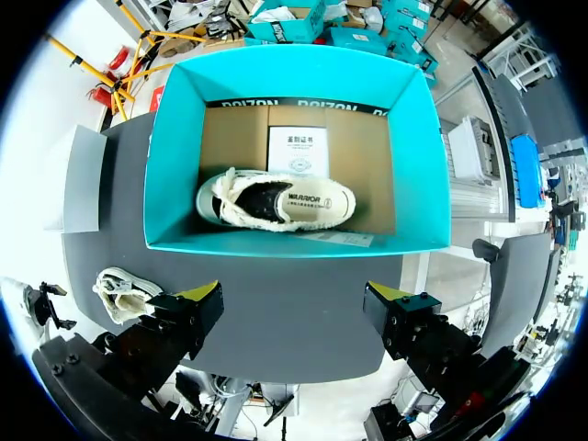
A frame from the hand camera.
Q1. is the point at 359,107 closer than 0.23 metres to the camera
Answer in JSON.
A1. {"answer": false}

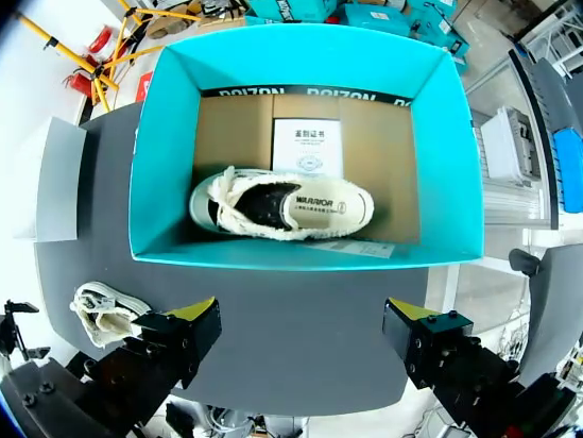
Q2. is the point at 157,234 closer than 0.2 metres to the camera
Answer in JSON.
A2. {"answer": false}

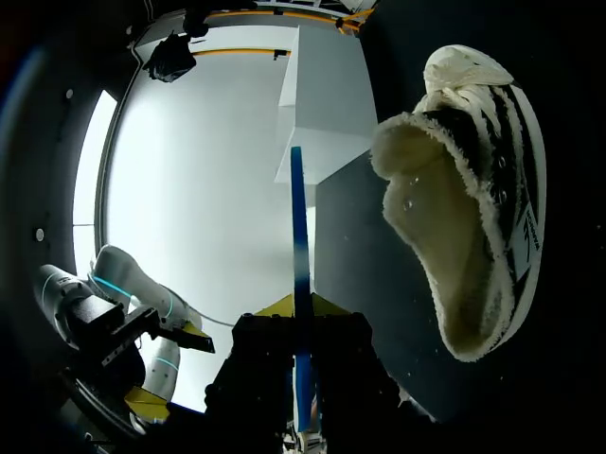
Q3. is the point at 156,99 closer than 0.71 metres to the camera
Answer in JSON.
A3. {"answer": false}

